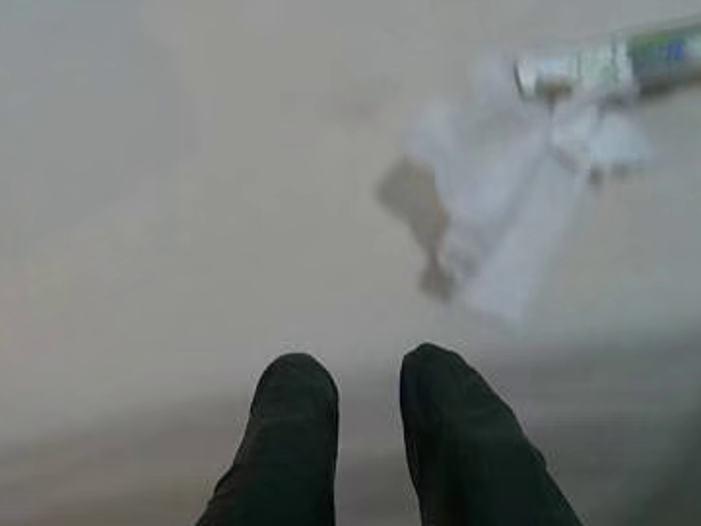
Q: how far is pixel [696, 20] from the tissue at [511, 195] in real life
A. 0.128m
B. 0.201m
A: A
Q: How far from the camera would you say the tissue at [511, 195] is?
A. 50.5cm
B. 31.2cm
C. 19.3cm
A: B
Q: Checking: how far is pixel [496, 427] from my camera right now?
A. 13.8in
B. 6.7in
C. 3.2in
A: C
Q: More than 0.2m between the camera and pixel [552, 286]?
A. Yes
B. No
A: A
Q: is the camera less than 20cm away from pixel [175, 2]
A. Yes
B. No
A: B
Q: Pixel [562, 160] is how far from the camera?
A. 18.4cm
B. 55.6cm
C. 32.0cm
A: C
